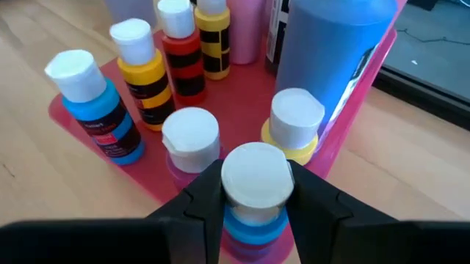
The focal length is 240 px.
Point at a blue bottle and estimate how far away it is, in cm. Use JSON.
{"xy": [336, 28], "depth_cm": 10.6}
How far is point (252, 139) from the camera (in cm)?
23.1
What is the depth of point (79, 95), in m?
0.146
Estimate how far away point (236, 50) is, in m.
0.275
